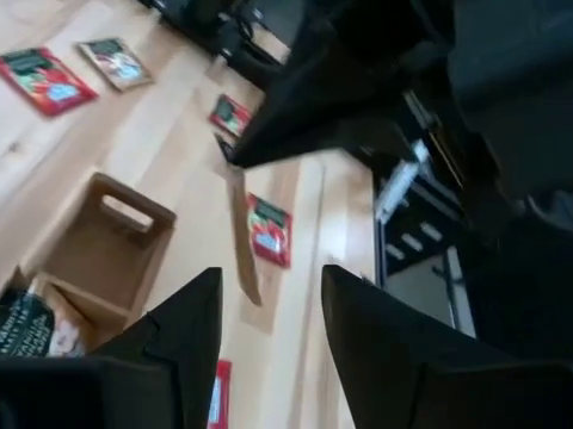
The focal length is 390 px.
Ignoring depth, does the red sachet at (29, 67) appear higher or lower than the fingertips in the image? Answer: Higher.
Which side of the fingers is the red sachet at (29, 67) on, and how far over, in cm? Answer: Left: 21.4 cm.
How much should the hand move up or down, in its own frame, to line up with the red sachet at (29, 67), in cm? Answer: Up: 6.6 cm.
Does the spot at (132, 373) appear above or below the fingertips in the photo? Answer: Below.
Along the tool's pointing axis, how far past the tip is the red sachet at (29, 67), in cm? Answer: 29.8 cm.
